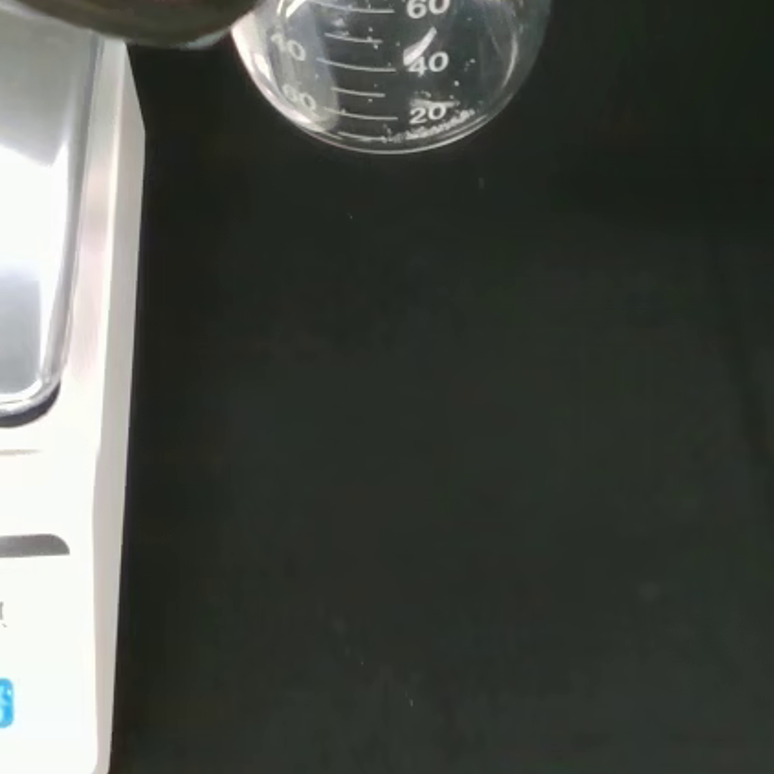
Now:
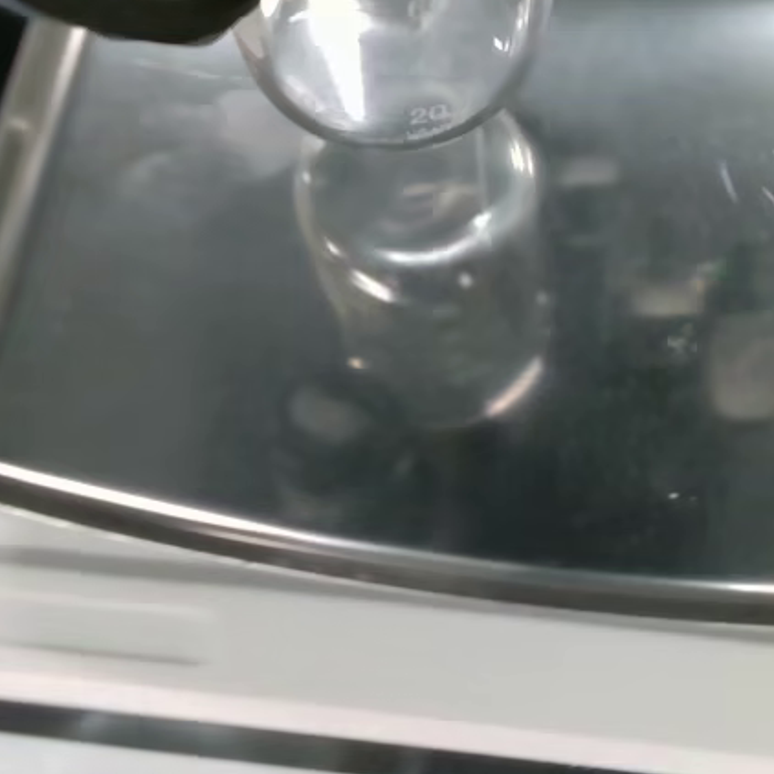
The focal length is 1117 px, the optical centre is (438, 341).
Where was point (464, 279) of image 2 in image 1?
out of view
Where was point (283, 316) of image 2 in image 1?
out of view
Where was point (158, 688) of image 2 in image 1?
out of view
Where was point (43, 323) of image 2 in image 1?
out of view
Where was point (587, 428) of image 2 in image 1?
out of view
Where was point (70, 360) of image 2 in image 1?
out of view
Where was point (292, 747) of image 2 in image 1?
out of view
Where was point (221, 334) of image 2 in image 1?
out of view
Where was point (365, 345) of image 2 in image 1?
out of view
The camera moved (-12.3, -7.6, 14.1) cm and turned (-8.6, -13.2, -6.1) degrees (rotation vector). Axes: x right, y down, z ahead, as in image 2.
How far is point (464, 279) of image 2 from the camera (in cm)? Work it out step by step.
Same point in image 1: out of view, so can't triangulate
Depth ≈ 19.4 cm
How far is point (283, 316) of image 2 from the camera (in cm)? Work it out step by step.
Same point in image 1: out of view, so can't triangulate
Depth ≈ 19.2 cm
